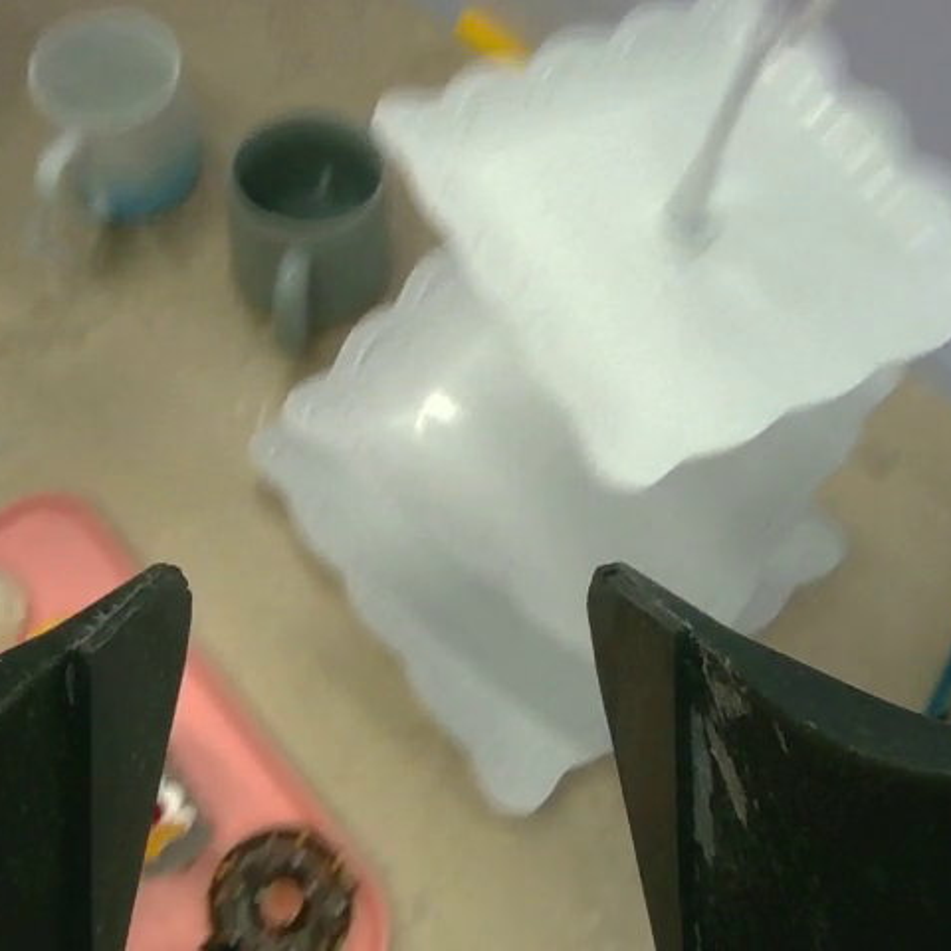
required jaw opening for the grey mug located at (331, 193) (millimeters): 91
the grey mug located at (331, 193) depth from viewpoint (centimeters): 54
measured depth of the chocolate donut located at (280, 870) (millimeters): 389
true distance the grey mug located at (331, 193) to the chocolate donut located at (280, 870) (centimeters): 39
